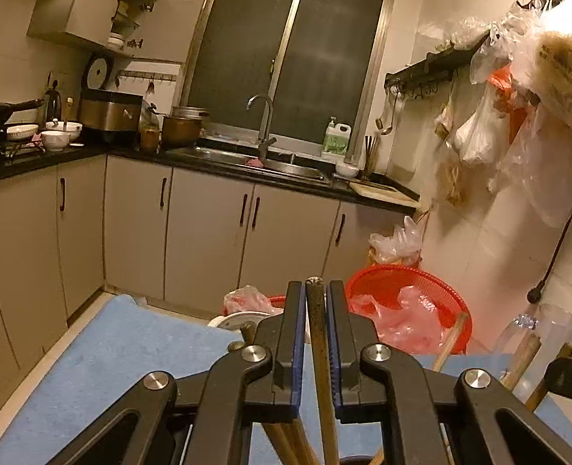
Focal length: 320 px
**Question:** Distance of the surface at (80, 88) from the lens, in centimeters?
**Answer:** 144.8 centimeters

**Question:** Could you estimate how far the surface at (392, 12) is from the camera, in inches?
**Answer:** 59.4 inches

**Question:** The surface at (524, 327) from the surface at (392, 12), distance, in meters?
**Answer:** 1.897 meters

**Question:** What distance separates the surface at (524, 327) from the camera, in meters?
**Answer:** 0.344 meters

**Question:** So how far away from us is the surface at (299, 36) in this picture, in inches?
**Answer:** 65.8 inches

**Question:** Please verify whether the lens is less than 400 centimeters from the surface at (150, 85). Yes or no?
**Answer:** Yes

